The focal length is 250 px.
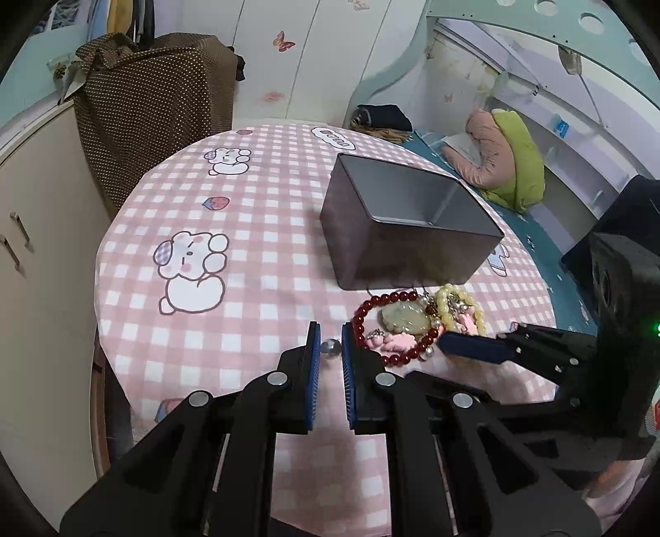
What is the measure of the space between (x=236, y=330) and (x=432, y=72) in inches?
75.20

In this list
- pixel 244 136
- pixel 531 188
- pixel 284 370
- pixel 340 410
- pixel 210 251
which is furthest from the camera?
pixel 531 188

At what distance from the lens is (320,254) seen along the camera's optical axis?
0.21 m

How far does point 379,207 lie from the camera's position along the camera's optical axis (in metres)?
0.26

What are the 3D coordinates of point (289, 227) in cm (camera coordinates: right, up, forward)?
(-3.7, 3.4, 22.5)

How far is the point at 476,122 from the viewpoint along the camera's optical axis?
3.979 feet

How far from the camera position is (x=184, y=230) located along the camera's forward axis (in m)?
0.19

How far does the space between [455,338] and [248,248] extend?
0.17 metres

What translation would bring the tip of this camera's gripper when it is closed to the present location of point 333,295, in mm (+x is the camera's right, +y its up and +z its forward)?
(3, 12, 58)

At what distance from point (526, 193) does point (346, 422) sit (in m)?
1.60

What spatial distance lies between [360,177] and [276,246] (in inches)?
3.94

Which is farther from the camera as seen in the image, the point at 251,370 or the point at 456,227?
the point at 456,227

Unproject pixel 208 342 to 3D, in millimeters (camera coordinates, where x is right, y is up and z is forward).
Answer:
(-76, -47, 139)

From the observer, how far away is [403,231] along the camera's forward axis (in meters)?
0.16

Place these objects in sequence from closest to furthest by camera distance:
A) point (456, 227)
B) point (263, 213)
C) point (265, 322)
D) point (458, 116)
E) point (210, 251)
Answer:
1. point (265, 322)
2. point (210, 251)
3. point (263, 213)
4. point (456, 227)
5. point (458, 116)

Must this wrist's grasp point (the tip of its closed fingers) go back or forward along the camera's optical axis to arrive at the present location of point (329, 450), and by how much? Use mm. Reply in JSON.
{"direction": "back", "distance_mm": 18}

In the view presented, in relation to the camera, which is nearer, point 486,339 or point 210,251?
point 486,339

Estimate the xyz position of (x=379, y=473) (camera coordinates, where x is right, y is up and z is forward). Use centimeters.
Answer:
(2.8, -11.8, 10.7)

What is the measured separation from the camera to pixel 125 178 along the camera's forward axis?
62.1 cm

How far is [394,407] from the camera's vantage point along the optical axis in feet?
0.22

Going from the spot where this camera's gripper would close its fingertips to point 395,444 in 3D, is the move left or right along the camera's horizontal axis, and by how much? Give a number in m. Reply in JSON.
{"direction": "right", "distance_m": 0.017}

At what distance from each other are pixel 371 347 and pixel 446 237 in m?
0.10

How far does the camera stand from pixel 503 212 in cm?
120.4

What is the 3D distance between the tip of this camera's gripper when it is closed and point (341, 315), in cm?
4.9

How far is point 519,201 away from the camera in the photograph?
1.17m

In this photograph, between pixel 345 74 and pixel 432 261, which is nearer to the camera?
pixel 432 261

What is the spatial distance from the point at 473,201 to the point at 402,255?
120 mm
